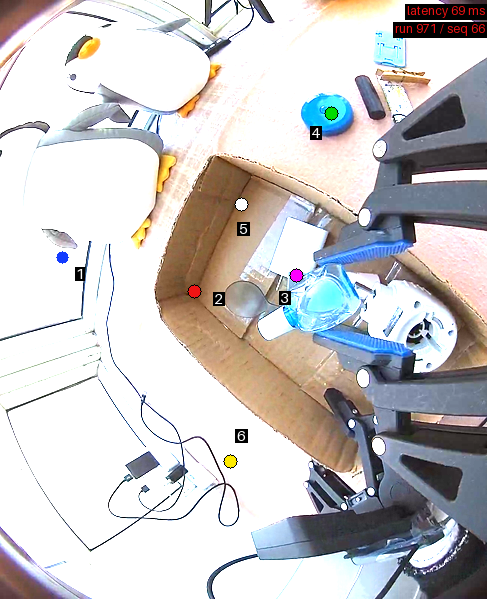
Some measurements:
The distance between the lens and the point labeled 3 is 6.9 in.
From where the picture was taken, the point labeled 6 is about 12.4 in away.
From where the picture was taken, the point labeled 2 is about 10.5 in away.
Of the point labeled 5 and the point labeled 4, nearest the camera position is the point labeled 4.
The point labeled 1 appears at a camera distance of 13.6 in.
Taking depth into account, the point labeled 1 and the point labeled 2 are 13.8 in apart.
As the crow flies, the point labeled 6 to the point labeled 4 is 19.0 in.
